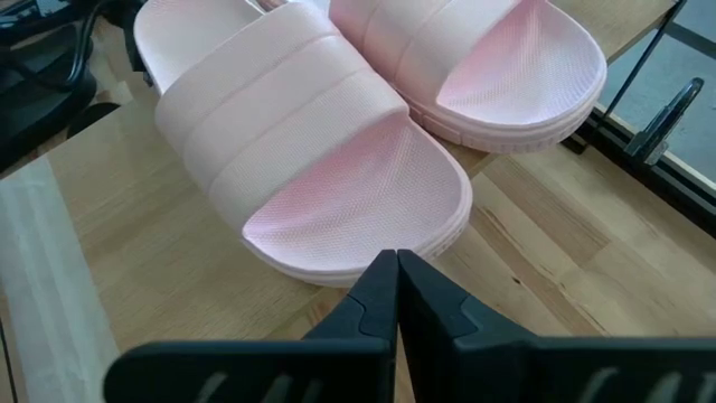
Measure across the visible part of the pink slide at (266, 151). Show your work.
Actual size ~ 9.0 cm
Edges: (210, 200), (367, 64)
Apparent size = sqrt((367 - 210)**2 + (200 - 64)**2) = 208 px
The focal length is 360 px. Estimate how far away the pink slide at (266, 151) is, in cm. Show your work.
Depth = focal length * actual size / apparent size = 360 * 9.0 / 208 = 15.6 cm
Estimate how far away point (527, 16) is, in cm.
18.5
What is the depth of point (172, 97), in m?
0.16
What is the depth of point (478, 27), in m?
0.16
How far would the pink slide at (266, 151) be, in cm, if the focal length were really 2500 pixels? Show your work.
Depth = focal length * actual size / apparent size = 2500 * 9.0 / 208 = 108.2 cm
